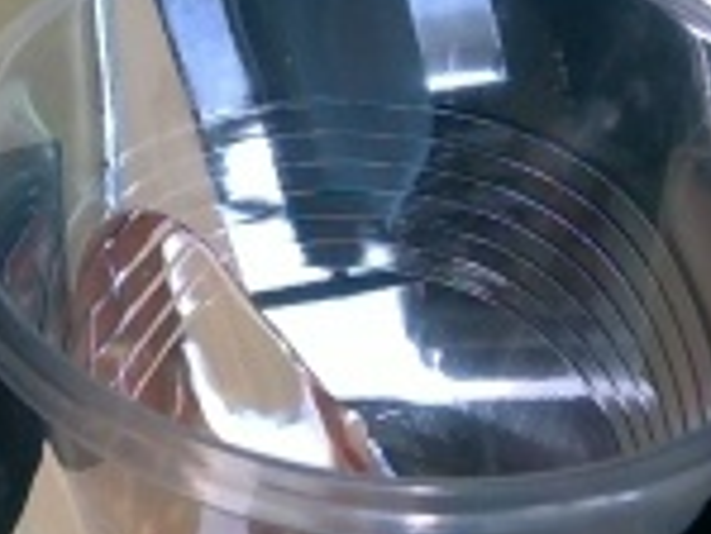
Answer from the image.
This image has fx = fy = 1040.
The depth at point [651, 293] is eleven centimetres.
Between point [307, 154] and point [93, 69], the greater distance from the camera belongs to point [307, 154].
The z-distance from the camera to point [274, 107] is thirteen centimetres.
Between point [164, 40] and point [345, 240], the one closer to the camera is point [164, 40].
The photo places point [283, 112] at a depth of thirteen centimetres.
